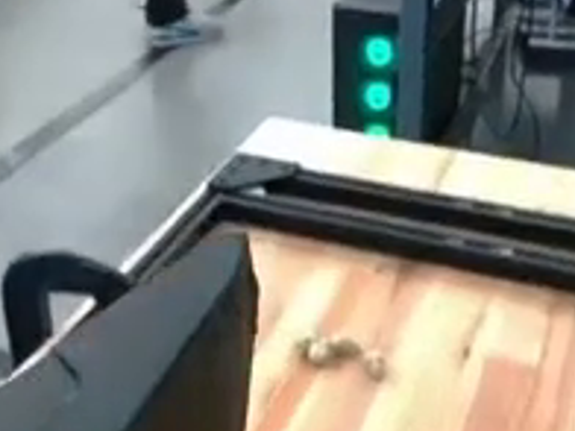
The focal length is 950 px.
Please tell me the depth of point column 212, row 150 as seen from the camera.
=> That's 2.8 m.
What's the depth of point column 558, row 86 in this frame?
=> Approximately 2.8 m.
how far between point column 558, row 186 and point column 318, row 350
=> Just about 0.3 m.
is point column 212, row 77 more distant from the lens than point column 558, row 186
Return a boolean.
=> true
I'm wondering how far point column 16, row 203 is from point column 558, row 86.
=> The distance is about 1.6 m.
